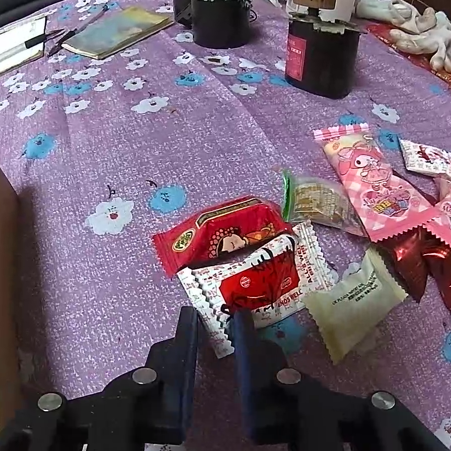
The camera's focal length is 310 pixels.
Operator: How long do you think the red packet located at (243, 222) is in m? Round it. Return JSON.
Robot: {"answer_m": 0.06}
Operator: Teleop here, how wide is the red packet located at (243, 222) so I can set the jaws in m? Round it. Return JSON.
Robot: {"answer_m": 0.02}
Operator: Tell me the distance from the camera to the red-and-white packet located at (389, 207). Give it in m. Round it. Return JSON.
Robot: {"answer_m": 0.14}
Operator: Estimate depth: the red packet located at (243, 222). Give it in m. Round it. Return JSON.
Robot: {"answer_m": 0.14}
